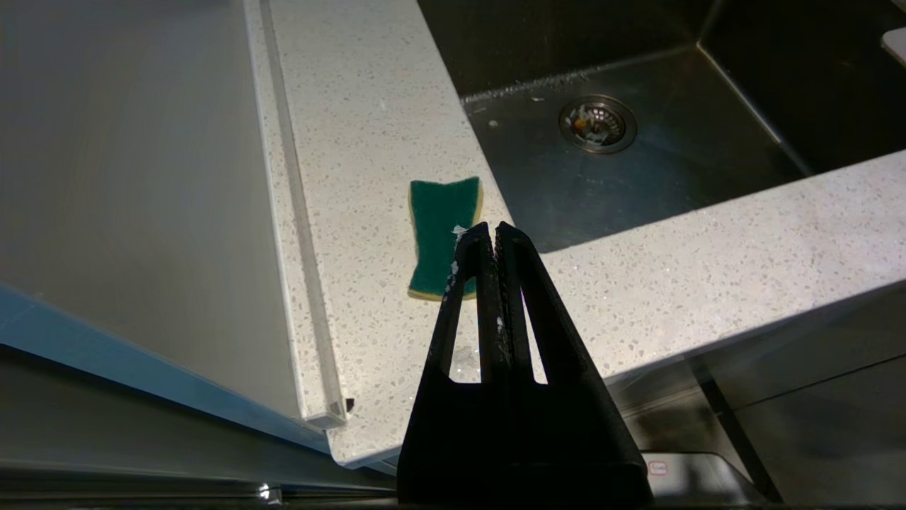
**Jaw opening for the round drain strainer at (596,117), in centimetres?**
11.5 cm

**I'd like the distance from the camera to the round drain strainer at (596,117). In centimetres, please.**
69.2 cm

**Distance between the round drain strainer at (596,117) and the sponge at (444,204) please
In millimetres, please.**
433 mm

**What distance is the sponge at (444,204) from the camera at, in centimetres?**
36.2 cm

